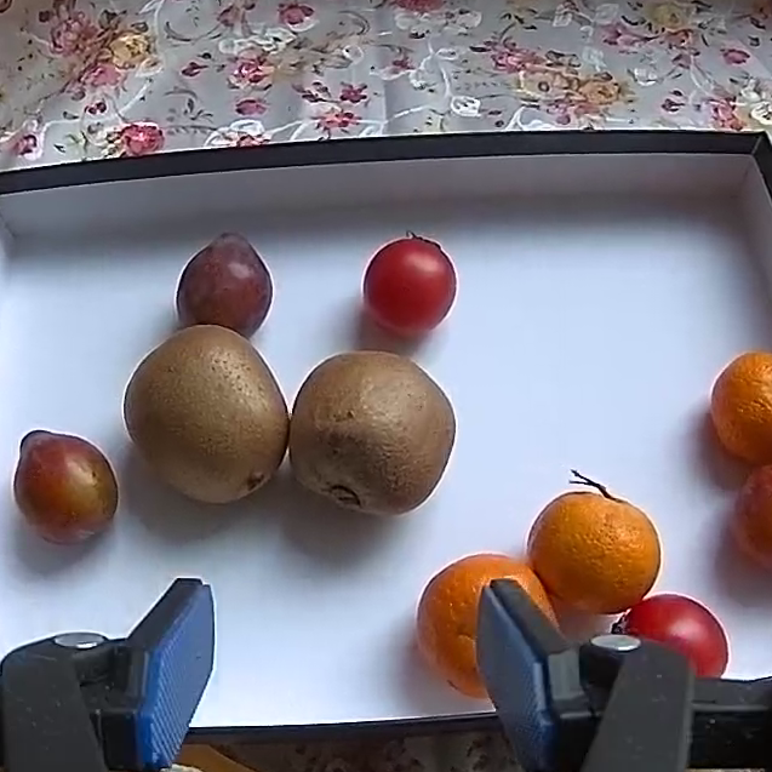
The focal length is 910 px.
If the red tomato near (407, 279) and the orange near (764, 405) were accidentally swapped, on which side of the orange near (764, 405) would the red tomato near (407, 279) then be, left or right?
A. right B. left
A

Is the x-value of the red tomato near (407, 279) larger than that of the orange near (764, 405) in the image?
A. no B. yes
A

